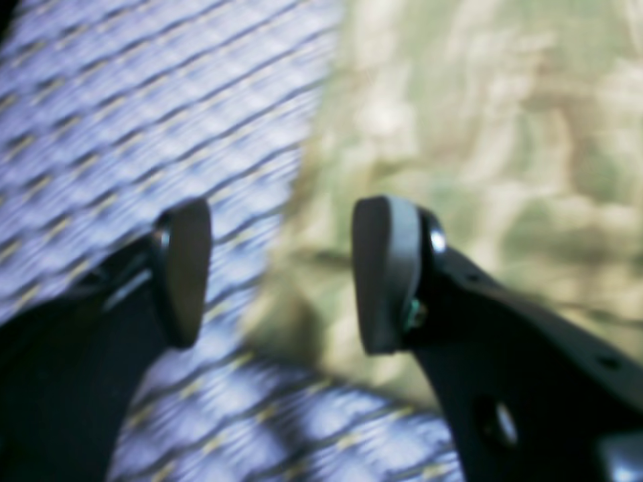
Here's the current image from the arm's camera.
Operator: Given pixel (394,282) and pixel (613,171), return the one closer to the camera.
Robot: Pixel (394,282) is closer.
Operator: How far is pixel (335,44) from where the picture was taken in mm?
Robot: Depth: 228 mm.
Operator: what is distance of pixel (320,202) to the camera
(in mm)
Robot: I'd estimate 196 mm.
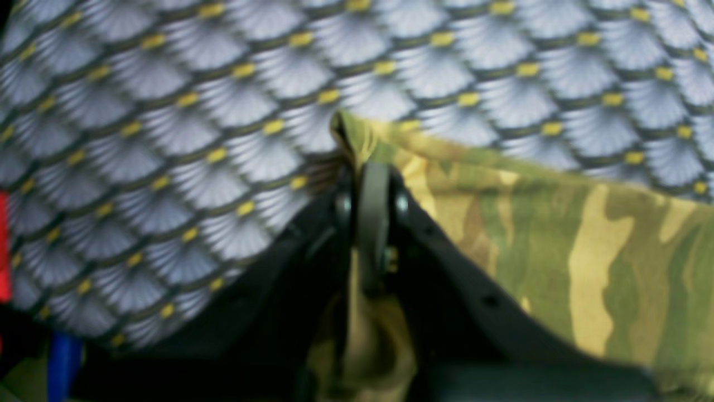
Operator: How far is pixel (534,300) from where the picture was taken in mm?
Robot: Depth: 135 mm.
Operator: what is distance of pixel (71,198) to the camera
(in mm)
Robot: I'd estimate 137 mm.
